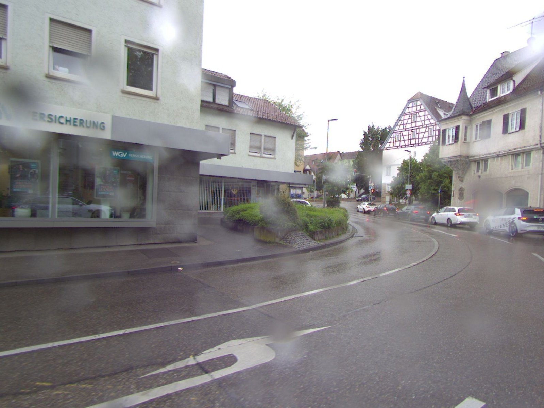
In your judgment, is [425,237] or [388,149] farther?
[388,149]

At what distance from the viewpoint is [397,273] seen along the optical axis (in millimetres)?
7734

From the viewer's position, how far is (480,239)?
50.2 feet

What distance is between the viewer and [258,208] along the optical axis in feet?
43.5

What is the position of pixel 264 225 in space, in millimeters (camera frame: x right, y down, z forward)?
(-310, 784, 12601)

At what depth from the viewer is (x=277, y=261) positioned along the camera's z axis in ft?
40.4

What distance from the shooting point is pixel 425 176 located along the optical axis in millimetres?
43816

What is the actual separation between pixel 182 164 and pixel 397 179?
47507mm

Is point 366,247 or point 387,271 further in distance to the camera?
point 366,247

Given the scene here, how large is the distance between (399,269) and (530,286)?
8.09ft

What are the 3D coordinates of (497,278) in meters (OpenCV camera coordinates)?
(4.73, 1.52, 7.22)

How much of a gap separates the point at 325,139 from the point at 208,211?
12405 millimetres

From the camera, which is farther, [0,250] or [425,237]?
[425,237]

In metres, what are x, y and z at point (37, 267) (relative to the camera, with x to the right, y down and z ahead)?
(-6.03, 1.56, 8.37)

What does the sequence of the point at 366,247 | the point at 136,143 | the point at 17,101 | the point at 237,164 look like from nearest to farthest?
the point at 17,101 < the point at 136,143 < the point at 366,247 < the point at 237,164

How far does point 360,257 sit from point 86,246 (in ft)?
25.8

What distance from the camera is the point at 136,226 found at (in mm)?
10093

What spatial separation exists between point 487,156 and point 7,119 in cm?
3209

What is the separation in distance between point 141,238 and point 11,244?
3238mm

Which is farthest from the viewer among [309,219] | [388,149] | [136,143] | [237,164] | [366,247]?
[388,149]

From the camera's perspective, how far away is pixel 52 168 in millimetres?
8456

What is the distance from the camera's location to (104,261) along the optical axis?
7822 millimetres

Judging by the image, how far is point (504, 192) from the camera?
2705 cm
